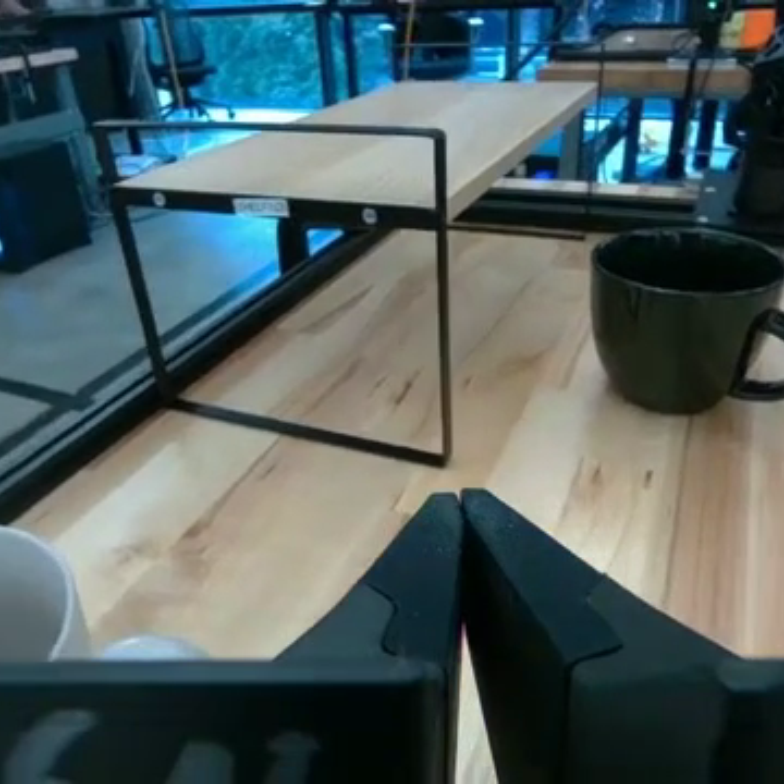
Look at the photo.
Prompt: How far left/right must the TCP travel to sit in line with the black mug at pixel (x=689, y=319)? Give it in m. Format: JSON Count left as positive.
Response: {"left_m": -0.151}

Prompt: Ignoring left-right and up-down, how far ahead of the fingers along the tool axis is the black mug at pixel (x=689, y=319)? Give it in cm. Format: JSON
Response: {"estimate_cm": 27.8}

